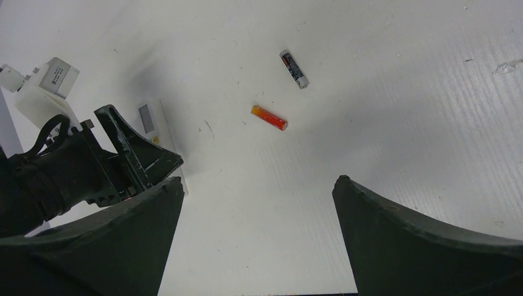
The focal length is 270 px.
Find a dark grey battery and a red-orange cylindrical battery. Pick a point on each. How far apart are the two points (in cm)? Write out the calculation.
Dark grey battery: at (295, 71), depth: about 26.7 cm
Red-orange cylindrical battery: at (258, 111), depth: about 29.5 cm
Gap across the image: about 5.2 cm
Depth gap = 29.5 - 26.7 = 2.8 cm
Straight-line distance = sqrt(gap across the image^2 + depth gap^2) = sqrt(5.2^2 + 2.8^2) = 5.9 cm
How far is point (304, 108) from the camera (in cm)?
27.6
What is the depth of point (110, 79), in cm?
44.1
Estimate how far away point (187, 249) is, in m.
0.411
